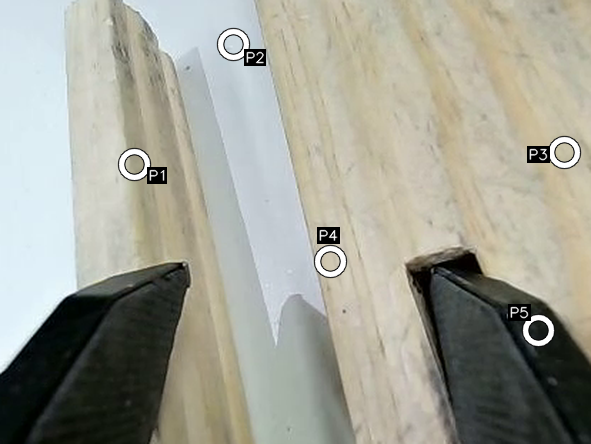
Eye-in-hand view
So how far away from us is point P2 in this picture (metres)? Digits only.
0.183
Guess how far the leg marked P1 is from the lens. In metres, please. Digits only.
0.125
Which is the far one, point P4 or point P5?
point P4
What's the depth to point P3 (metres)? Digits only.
0.092
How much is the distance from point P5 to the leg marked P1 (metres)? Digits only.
0.108
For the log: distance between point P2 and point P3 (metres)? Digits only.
0.135
